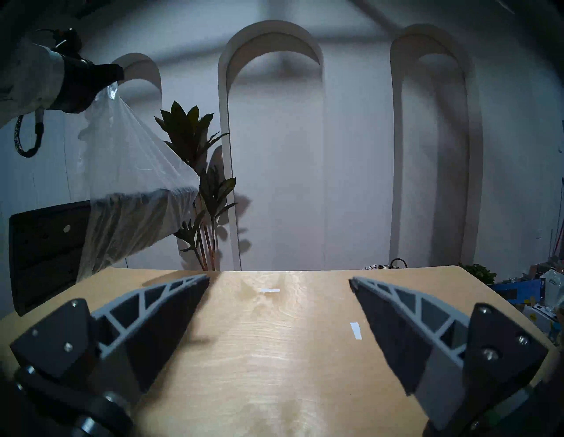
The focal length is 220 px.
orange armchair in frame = NO.
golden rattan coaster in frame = NO.
